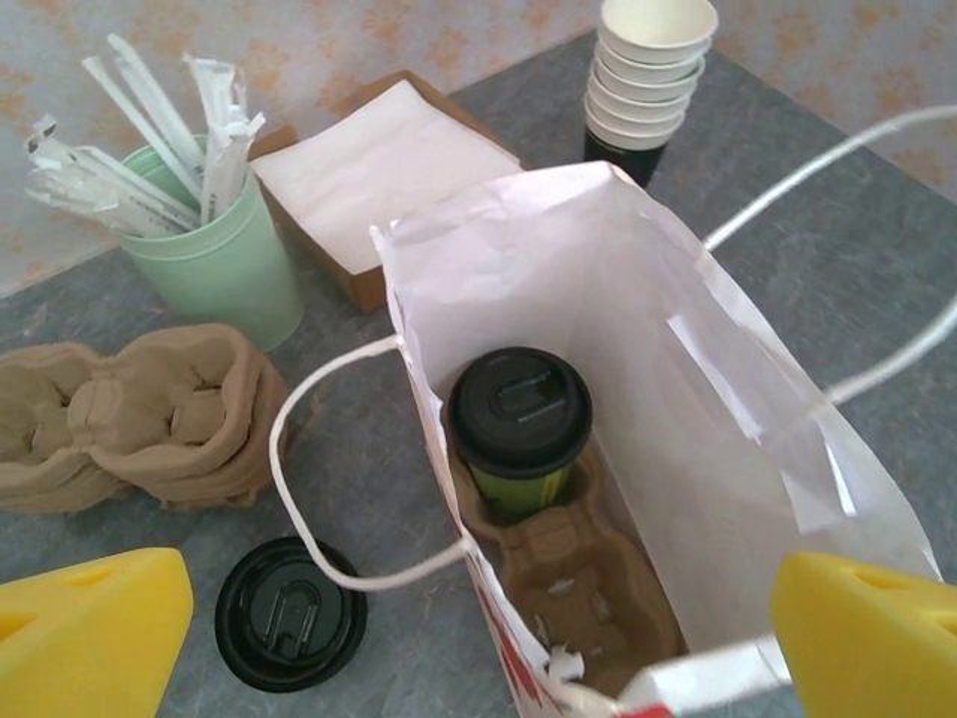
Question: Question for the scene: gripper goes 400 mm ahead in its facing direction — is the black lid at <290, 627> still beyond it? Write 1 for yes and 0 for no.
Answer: 0

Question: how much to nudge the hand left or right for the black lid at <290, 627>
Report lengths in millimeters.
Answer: 119 mm left.

